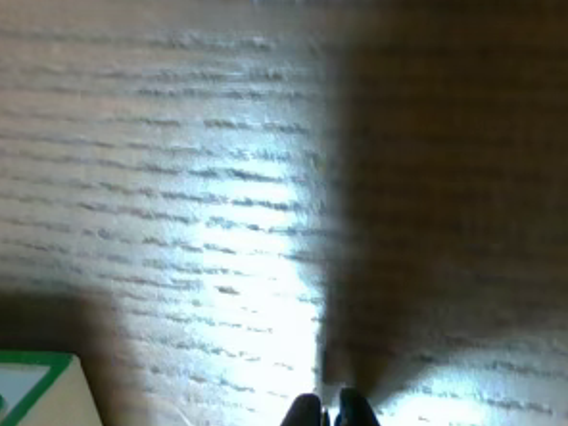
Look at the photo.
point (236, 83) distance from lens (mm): 83
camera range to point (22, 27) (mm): 88
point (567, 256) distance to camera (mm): 80
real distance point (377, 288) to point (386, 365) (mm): 14
